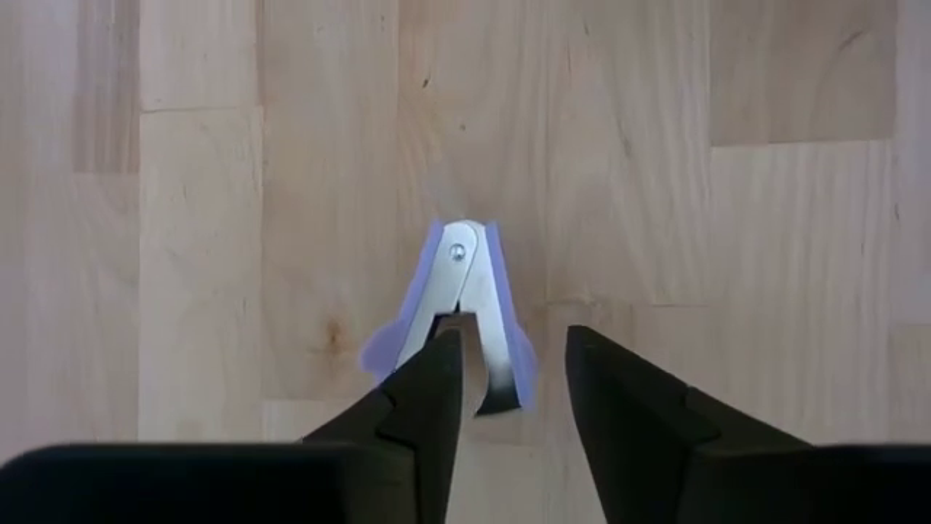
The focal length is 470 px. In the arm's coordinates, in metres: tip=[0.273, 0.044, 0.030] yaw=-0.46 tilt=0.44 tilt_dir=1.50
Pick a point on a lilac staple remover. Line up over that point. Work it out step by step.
Lilac staple remover: pixel (464, 297)
Going straight down, the gripper lands at: (520, 335)
Error right in the picture ~ -0.015 m
Error up in the picture ~ 0.010 m
Picture right, in the arm's axes = (cos(yaw), sin(yaw)) = (cos(-0.46), sin(-0.46)) = (0.896, -0.444)
Picture up, in the arm's axes = (-sin(yaw), cos(yaw)) = (0.444, 0.896)
Move = error right * picture right + error up * picture up = -0.015 * (0.896, -0.444) + 0.010 * (0.444, 0.896) = (-0.009, 0.016) m
Target = tip + move = (0.273, 0.044) + (-0.009, 0.016) = (0.264, 0.060) m
Length of the move = sqrt((-0.009)**2 + 0.016**2) = 0.018 m
Lined up before the move (within 0.02 m)? 0.018 < 0.02, so yes
